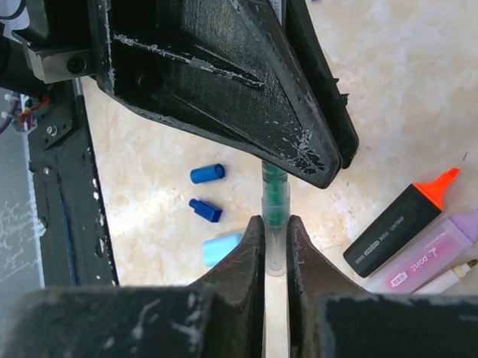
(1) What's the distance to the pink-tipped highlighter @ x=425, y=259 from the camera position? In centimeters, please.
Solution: From the lens, the pink-tipped highlighter @ x=425, y=259 is about 21.6 centimeters away.
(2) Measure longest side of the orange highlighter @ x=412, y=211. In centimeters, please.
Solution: The object referred to as the orange highlighter @ x=412, y=211 is roughly 10.0 centimeters long.
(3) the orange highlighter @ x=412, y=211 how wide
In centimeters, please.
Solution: The span of the orange highlighter @ x=412, y=211 from edge to edge is 2.6 centimeters.
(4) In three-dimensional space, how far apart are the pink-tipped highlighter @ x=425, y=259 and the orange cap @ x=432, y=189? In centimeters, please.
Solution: The vector from the pink-tipped highlighter @ x=425, y=259 to the orange cap @ x=432, y=189 has a length of 4.7 centimeters.
